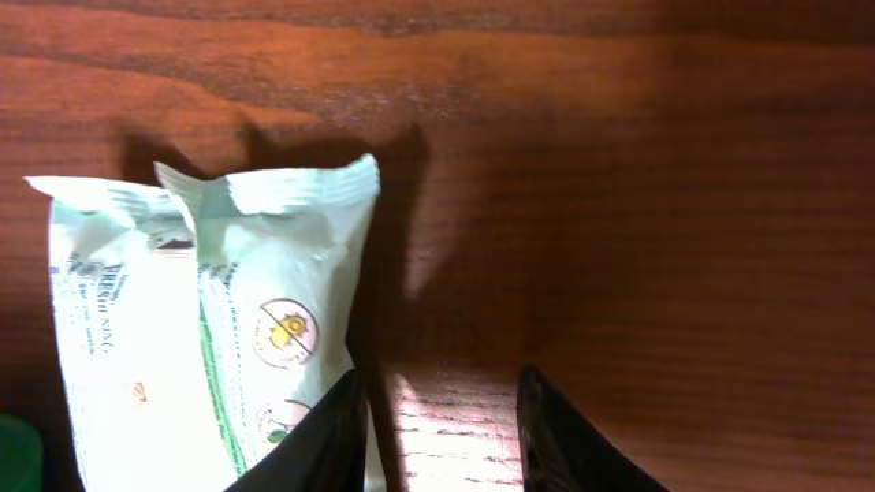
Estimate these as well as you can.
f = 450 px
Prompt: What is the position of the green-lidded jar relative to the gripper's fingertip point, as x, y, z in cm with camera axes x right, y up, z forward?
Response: (-10.7, -2.3, 2.2)

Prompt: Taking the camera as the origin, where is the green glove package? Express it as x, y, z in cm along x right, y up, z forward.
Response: (-4.4, -0.4, 8.5)

